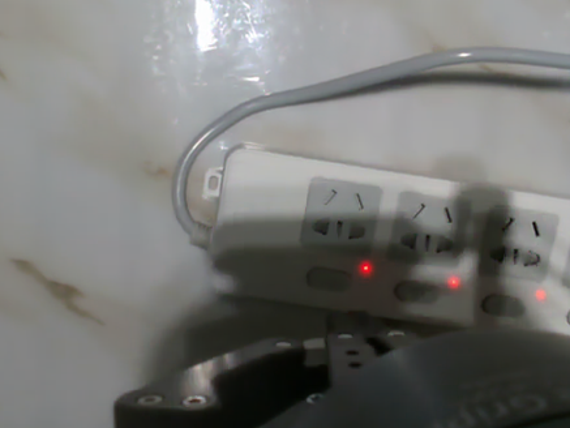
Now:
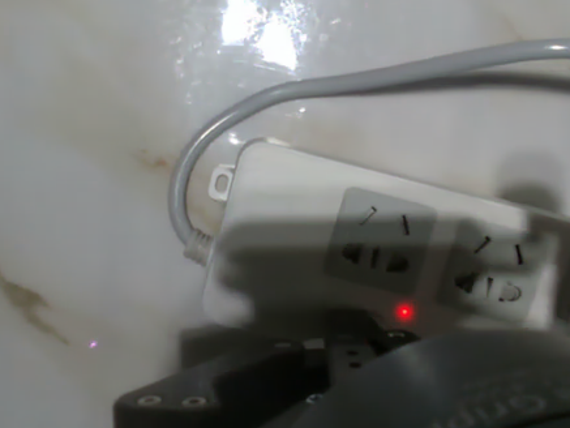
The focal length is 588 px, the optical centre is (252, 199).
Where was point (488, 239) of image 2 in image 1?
[423, 205]
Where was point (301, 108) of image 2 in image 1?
[271, 116]
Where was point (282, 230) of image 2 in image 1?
[265, 215]
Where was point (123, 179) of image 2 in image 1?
[133, 187]
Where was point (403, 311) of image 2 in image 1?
[364, 267]
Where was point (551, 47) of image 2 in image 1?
[456, 55]
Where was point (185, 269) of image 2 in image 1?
[191, 254]
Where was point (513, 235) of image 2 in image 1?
[443, 201]
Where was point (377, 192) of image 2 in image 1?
[336, 179]
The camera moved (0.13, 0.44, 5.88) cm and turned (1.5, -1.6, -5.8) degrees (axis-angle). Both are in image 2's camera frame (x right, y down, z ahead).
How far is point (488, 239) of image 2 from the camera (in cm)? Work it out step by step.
In image 1: (423, 205)
Lens distortion: small
Without the rotation = (423, 205) rotated by (-1.5, 1.6, 5.8) degrees = (439, 239)
Disparity in x = 439 - 488 = -49 px
Pixels from centre = 439 - 252 = 187 px
Depth = (focal length * move right - pixels from centre * move ahead) / disparity = (588 * 0.13 - 187 * 5.88) / (-49) = (76.44 - 1099.56) / (-49) = -1023.12 / (-49) = 20.9 cm
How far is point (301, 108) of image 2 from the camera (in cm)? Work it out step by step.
In image 1: (271, 116)
Lens distortion: small
Without the rotation = (271, 116) rotated by (-1.5, 1.6, 5.8) degrees = (295, 135)
Disparity in y = 135 - 108 = 27 px
Pixels from centre = 135 - 199 = -64 px
Depth = (focal length * move down - pixels from centre * move ahead) / disparity = (588 * 0.44 - (-64) * 5.88) / 27 = (258.72 - (-376.32)) / 27 = 635.04 / 27 = 23.5 cm
